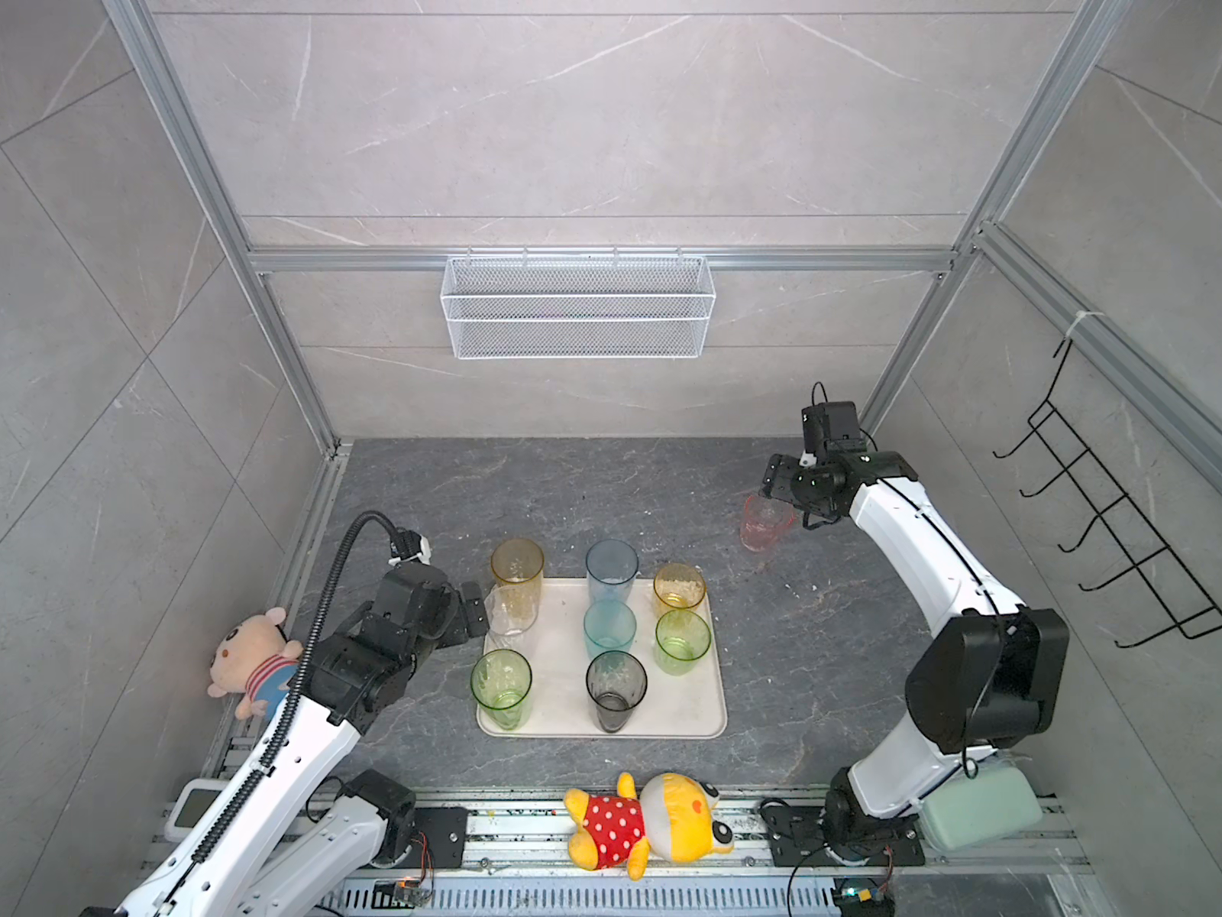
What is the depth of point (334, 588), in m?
0.502
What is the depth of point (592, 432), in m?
1.260
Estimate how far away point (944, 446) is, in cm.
101.4
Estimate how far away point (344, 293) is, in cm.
100.4
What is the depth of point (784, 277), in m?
0.986
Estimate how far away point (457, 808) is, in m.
0.771
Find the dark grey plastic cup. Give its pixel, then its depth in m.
(617, 682), 0.719 m
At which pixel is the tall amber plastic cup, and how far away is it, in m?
(512, 557), 0.874 m
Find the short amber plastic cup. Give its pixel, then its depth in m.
(677, 588), 0.971 m
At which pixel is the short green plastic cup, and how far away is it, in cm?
(680, 636), 91.9 cm
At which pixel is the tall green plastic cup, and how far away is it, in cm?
(501, 688), 85.1 cm
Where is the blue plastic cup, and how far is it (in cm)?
(613, 562), 90.3 cm
